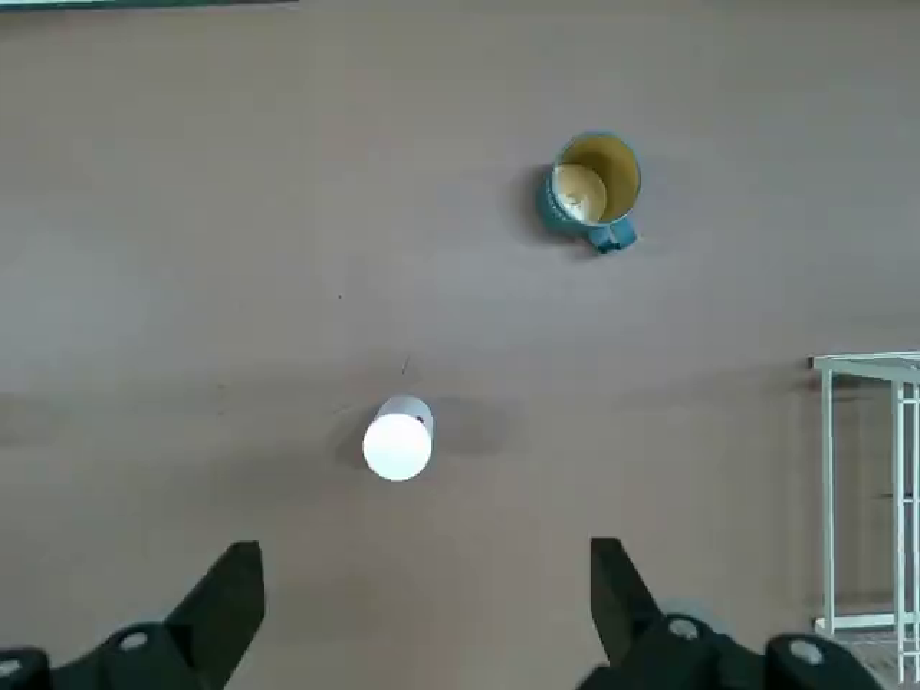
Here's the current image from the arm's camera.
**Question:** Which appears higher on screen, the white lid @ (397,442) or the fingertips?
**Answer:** In the image, the white lid @ (397,442) appears higher than the fingertips.

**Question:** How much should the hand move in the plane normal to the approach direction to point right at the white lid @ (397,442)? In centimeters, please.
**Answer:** It's 4.7 cm left and 6.2 cm down in the gripper's frame.

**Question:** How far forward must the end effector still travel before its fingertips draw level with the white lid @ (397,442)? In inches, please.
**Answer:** Around 12.3 in forward.

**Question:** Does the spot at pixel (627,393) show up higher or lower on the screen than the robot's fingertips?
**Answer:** In the image, the spot at pixel (627,393) appears higher than the robot's fingertips.

